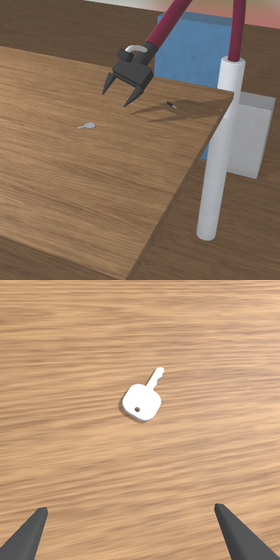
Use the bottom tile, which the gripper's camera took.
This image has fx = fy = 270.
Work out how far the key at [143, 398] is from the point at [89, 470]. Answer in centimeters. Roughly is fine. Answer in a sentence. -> As the crow flies, the key at [143, 398] to the point at [89, 470] is 6 cm.
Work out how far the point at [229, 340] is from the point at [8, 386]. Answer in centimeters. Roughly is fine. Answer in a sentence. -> As the crow flies, the point at [229, 340] to the point at [8, 386] is 19 cm.
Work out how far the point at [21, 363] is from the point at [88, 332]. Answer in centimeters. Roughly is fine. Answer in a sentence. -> As the crow flies, the point at [21, 363] to the point at [88, 332] is 6 cm.
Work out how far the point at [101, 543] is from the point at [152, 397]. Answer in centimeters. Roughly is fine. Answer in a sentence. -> As the crow flies, the point at [101, 543] to the point at [152, 397] is 10 cm.
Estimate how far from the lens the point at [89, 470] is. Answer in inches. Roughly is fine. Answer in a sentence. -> Measured from the camera, the point at [89, 470] is 7 in away.
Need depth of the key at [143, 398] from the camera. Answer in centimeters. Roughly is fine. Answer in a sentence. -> Along the camera's viewing axis, the key at [143, 398] is 19 cm out.
